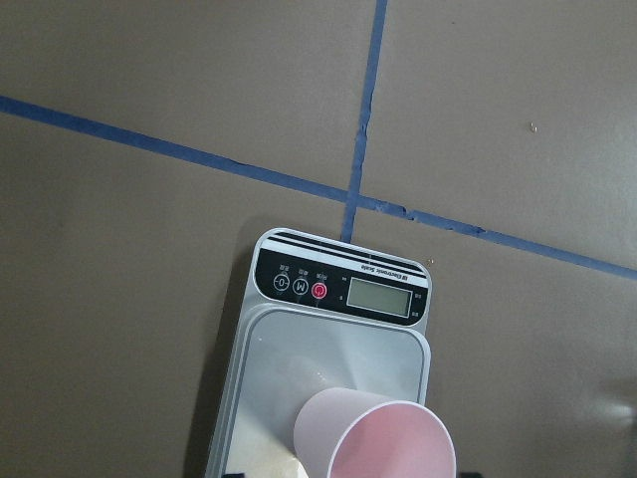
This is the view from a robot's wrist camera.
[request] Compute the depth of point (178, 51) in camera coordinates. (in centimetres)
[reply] Roughly 32.8 centimetres from the viewpoint.
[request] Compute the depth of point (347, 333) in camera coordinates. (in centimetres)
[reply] Roughly 32.8 centimetres from the viewpoint.
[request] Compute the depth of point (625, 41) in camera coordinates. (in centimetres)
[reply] Roughly 51.3 centimetres from the viewpoint.
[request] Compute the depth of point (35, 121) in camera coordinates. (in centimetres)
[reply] Roughly 29.1 centimetres from the viewpoint.
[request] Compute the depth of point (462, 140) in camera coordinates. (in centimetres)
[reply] Roughly 41.7 centimetres from the viewpoint.
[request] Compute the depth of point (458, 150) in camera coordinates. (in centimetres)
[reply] Roughly 41.5 centimetres from the viewpoint.
